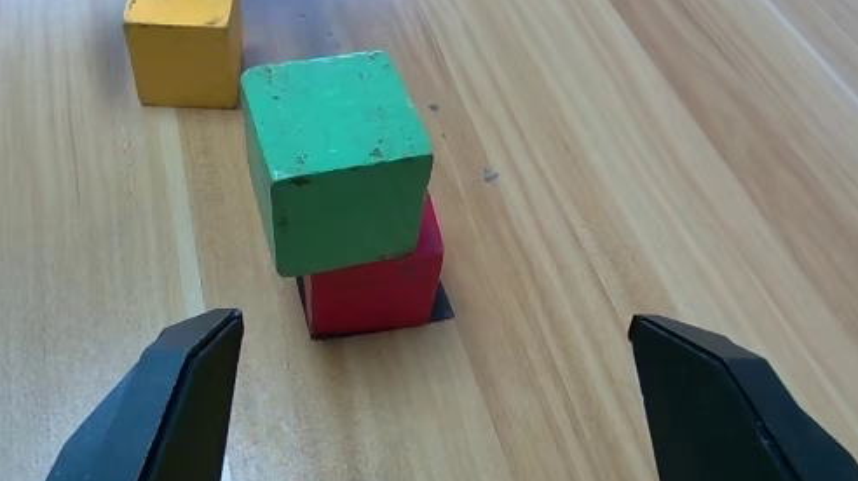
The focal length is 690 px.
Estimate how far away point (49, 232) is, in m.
0.239
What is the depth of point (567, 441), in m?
0.210
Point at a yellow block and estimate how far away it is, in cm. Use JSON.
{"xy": [185, 6], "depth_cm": 25.2}
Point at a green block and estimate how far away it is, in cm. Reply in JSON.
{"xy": [337, 138], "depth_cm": 16.3}
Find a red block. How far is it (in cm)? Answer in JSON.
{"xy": [379, 295], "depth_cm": 21.1}
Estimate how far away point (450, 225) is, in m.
0.255
